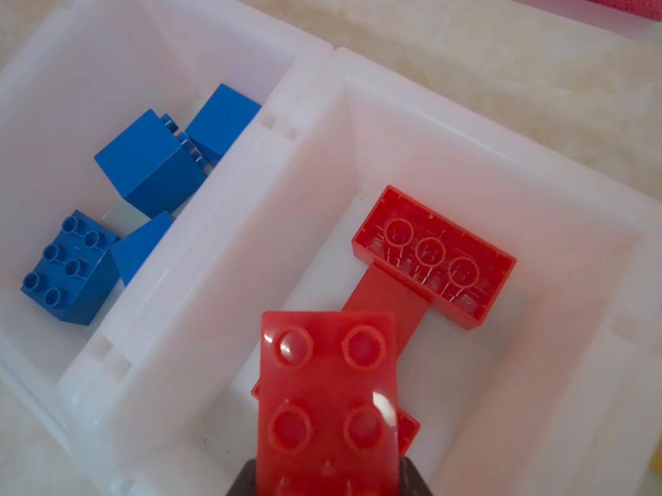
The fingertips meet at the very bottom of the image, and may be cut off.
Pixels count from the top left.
- How far is the long red brick at (326, 409) from me, looking through this camera (m)?
- 0.079 meters
- To aim at the long red brick at (326, 409), must I shift up or down in what my camera sees?
- Up
